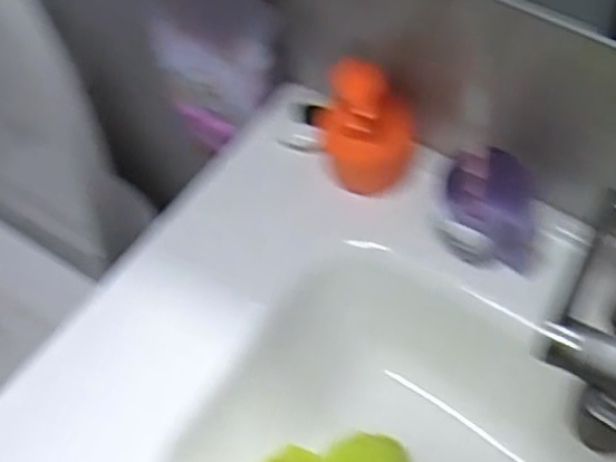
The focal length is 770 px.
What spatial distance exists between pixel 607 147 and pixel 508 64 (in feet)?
0.367

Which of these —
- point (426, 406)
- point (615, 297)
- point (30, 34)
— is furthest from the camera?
point (30, 34)

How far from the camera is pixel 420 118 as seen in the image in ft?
2.315

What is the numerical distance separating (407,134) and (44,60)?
44.3 centimetres

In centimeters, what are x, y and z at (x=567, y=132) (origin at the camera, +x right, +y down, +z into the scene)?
(22.4, -8.6, 65.8)

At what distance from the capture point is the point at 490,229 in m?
0.654

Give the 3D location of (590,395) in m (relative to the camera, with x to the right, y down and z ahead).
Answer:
(0.158, 0.091, 0.415)

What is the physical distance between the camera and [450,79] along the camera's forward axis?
26.90 inches

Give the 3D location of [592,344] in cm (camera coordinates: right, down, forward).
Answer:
(14.5, 5.8, 38.2)

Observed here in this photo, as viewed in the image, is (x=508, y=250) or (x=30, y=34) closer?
(x=508, y=250)

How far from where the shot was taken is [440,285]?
74.2 cm

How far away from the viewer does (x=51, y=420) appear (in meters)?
0.662

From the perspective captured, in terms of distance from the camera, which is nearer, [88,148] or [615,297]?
[615,297]

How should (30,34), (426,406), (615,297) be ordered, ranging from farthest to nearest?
(30,34) > (426,406) > (615,297)

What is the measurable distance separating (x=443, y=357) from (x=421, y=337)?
0.097 ft

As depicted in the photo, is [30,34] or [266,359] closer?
[266,359]

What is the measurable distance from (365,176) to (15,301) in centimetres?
77.0

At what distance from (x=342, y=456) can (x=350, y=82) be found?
0.325m

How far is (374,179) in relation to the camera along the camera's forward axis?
0.708m

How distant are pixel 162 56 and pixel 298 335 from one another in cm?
32.8

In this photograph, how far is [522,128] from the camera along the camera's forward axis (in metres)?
0.667

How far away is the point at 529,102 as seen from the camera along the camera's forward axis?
66.0 cm

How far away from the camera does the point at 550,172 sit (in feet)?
2.194
